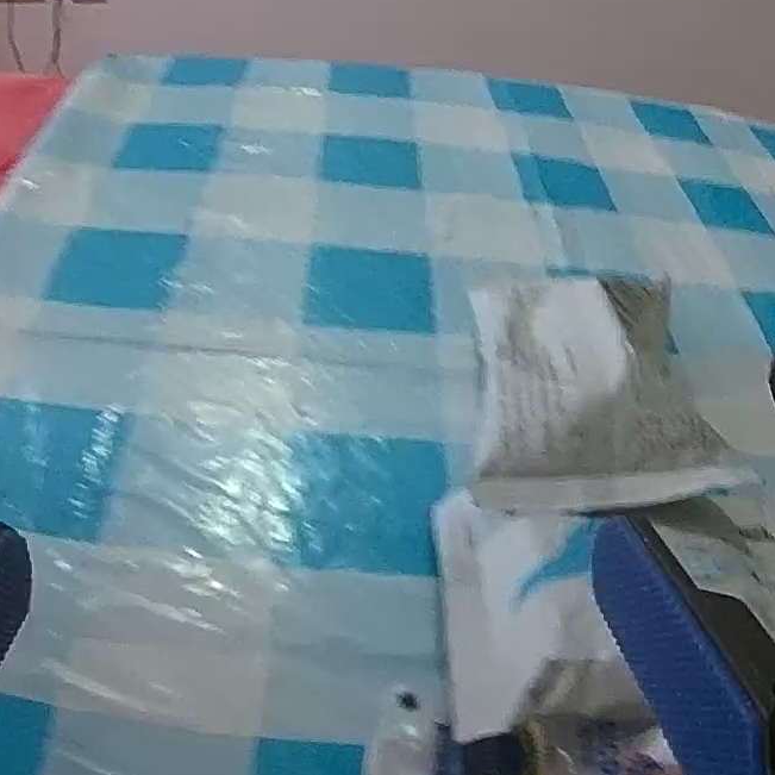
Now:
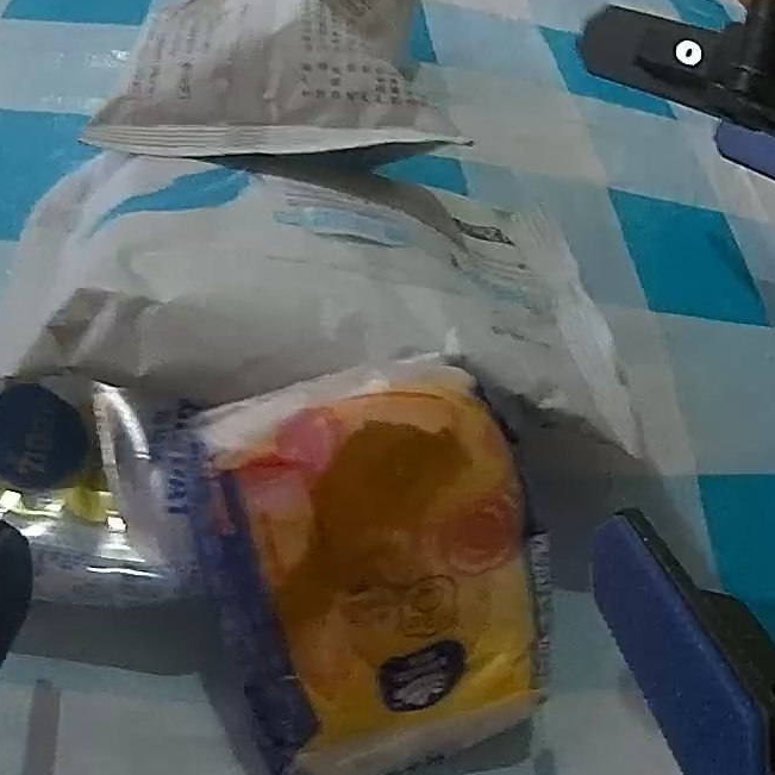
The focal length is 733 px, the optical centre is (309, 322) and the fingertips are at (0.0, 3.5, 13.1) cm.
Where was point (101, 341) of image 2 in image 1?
[564, 695]
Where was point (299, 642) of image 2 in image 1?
out of view
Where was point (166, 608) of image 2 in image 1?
out of view
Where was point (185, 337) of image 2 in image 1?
[621, 684]
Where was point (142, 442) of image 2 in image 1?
[575, 753]
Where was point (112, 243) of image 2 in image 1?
[552, 613]
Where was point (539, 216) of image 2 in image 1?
out of view
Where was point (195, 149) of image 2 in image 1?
[566, 504]
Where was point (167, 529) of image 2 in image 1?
out of view
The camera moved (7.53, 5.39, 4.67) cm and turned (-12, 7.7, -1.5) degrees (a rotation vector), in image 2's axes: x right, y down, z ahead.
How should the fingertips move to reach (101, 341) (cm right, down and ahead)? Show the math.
In image 1: (564, 695)
Lens distortion: too large to triangulate
Estimated depth ~ 13.0 cm
Right of the camera = (x - centre x) * depth / focal length = (101 - 309) * 13.0 / 733 = -3.7 cm
Down from the camera = (y - centre y) * depth / focal length = (341 - 322) * 13.0 / 733 = 0.3 cm
Offset = (right, down, depth) - fingertips = (-3.7, 0.3, 13.0) - (0.0, 3.5, 13.1) = (-3.7, -3.2, -0.1) cm
Would the fingertips close on that exact spot? no
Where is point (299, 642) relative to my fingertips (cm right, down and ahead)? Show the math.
In image 1: out of view, so can't triangulate
Estimated depth ~ 11.5 cm
Right of the camera ~ -0.2 cm
Down from the camera ~ 5.4 cm
Offset = (right, down, depth) - fingertips = (-0.2, 5.4, 11.5) - (0.0, 3.5, 13.1) = (-0.2, 1.9, -1.6) cm
Would the fingertips close on that exact spot? maybe
